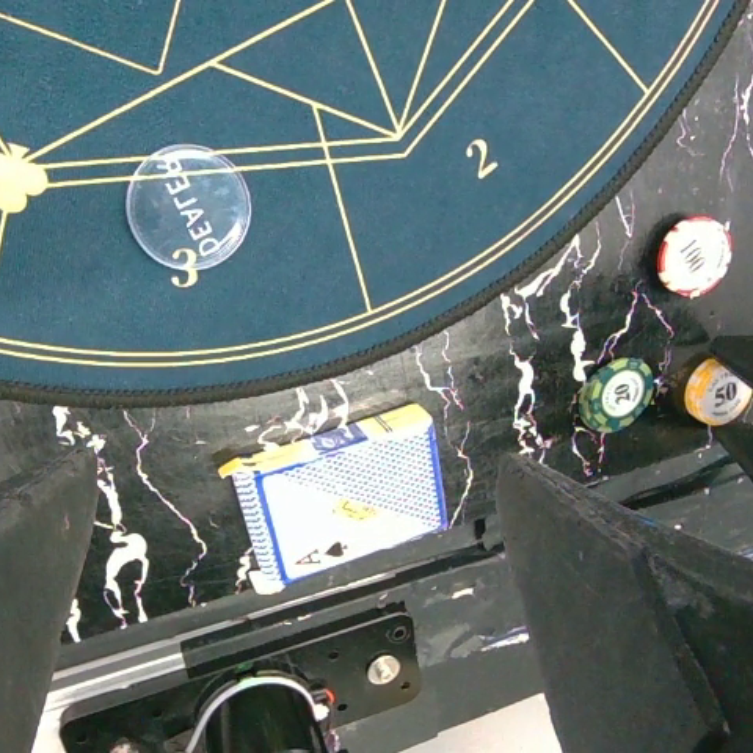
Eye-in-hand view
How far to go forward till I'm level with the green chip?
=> About 0.151 m.
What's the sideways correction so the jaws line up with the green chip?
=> Right 0.174 m.
